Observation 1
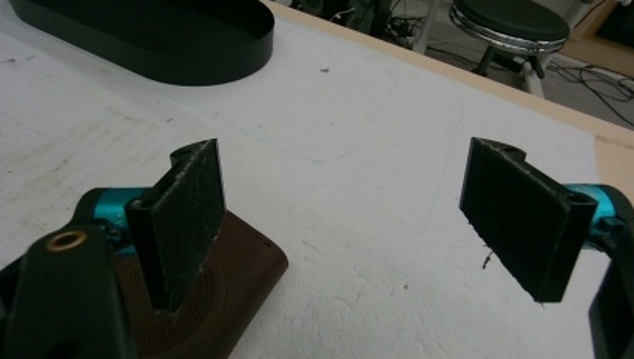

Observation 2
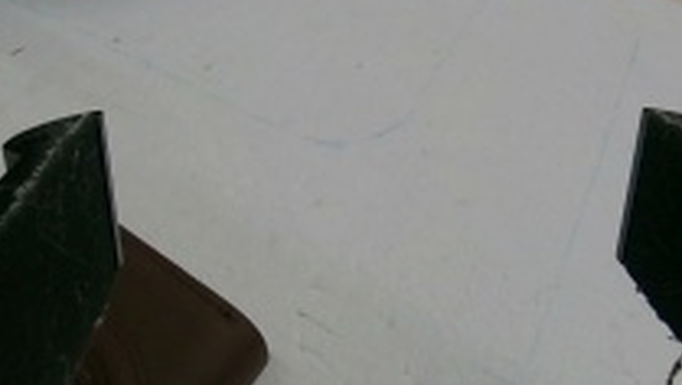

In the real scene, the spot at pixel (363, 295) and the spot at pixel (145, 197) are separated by 75 millimetres, point to point.
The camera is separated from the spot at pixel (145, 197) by 221 millimetres.
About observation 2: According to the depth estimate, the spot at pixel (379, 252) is 225 millimetres from the camera.
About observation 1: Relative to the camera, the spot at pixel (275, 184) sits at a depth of 232 millimetres.
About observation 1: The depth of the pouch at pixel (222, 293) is 154 millimetres.
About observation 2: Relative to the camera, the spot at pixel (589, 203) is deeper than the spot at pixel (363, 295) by 43 millimetres.
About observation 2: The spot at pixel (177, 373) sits 161 millimetres from the camera.
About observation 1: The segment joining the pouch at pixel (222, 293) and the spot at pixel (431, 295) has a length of 118 millimetres.
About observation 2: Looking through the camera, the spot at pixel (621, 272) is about 237 millimetres away.
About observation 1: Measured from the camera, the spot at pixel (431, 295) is 194 millimetres away.
